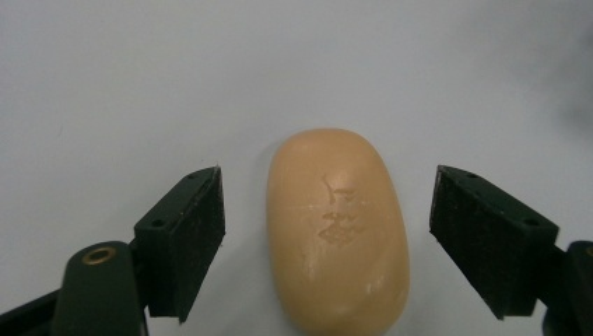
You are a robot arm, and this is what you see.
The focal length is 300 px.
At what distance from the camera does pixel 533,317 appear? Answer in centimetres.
The distance from the camera to pixel 533,317 is 10.9 cm.
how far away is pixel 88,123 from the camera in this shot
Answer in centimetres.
From the viewpoint of this photo, pixel 88,123 is 16.7 cm away.
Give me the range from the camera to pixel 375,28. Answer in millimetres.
The distance from the camera to pixel 375,28 is 208 mm.
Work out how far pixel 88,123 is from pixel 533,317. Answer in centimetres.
A straight line from pixel 88,123 to pixel 533,317 would be 22.3 cm long.
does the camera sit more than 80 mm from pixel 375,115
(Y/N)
Y
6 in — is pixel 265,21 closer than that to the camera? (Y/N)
N
